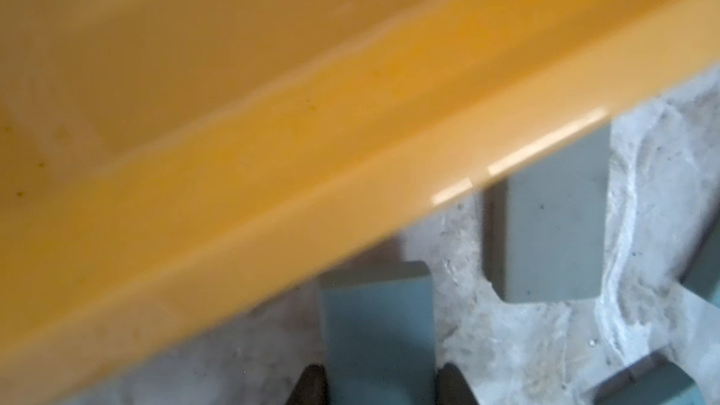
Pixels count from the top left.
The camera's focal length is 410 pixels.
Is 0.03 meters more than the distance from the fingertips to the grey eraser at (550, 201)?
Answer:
nope
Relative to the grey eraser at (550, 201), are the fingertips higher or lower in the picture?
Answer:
lower
